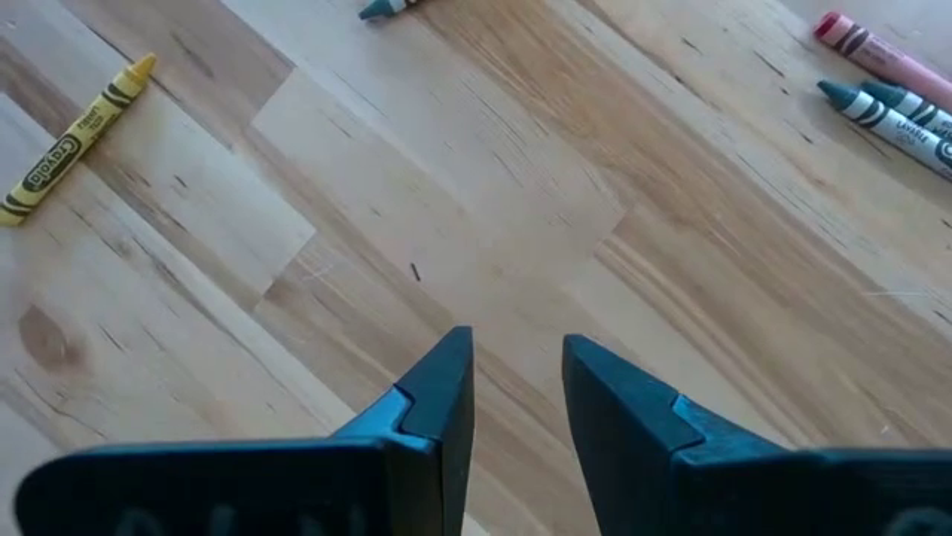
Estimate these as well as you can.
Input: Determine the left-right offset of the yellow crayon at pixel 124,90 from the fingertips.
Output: Roughly 155mm to the left for the yellow crayon at pixel 124,90.
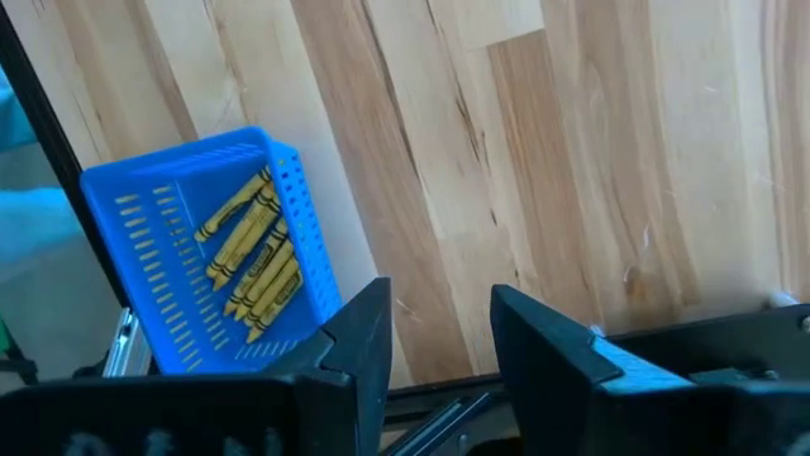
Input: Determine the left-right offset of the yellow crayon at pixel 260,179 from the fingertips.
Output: Roughly 107mm to the left for the yellow crayon at pixel 260,179.
